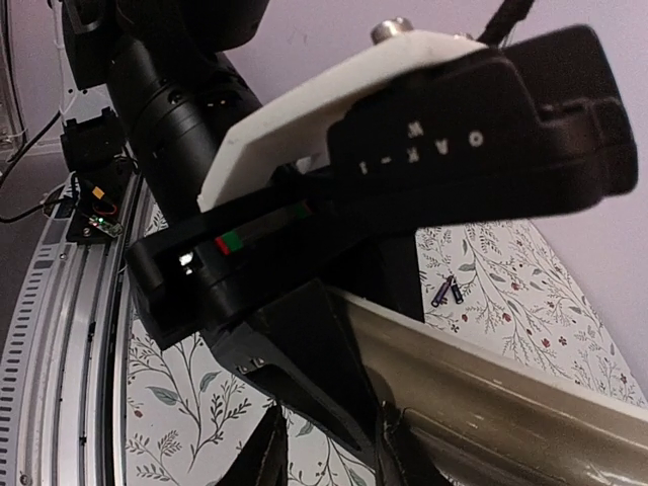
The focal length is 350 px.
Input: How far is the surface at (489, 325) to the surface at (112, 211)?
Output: Approx. 53.6 cm
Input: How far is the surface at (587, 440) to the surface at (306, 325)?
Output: Approx. 7.5 cm
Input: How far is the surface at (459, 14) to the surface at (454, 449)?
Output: Approx. 78.8 cm
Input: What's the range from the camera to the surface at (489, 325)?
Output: Approx. 41.8 cm
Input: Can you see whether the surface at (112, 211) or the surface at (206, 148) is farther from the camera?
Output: The surface at (112, 211)
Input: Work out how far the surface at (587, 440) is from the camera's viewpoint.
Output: Approx. 5.1 cm
